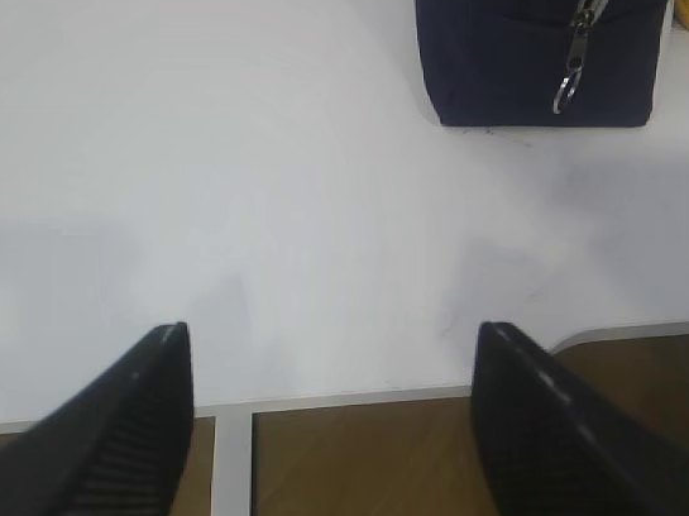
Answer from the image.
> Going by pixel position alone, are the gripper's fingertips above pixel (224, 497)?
Yes.
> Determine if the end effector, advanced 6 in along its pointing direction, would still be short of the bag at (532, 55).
Yes.
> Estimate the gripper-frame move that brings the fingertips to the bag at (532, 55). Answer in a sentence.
The hand-frame displacement from the fingertips to the bag at (532, 55) is 10 cm right, 3 cm up and 21 cm forward.
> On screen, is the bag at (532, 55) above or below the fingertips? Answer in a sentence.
The bag at (532, 55) appears above the fingertips in the photo.
